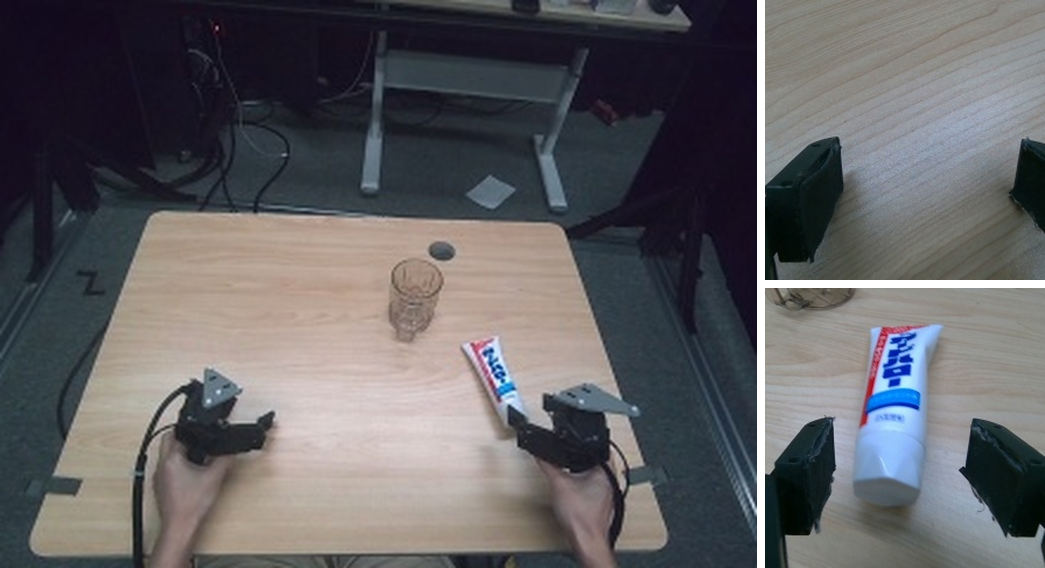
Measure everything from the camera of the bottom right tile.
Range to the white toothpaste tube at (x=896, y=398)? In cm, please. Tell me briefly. Looking through the camera, the white toothpaste tube at (x=896, y=398) is about 14.1 cm away.
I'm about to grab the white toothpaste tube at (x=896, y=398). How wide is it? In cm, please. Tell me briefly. The physical width of the white toothpaste tube at (x=896, y=398) comes out to 3.7 cm.
